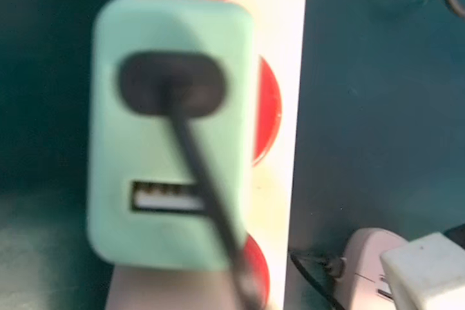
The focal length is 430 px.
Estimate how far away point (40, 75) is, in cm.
12.8
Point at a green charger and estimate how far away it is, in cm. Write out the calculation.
Location: (184, 38)
Opposite edges: (90, 130), (253, 137)
Apparent size = sqrt((253 - 90)^2 + (137 - 130)^2) = 163 px
True size ≈ 2.6 cm
Depth = focal length * true size / apparent size = 430 * 2.6 / 163 = 6.9 cm
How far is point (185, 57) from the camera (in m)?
0.068
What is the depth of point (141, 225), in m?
0.072
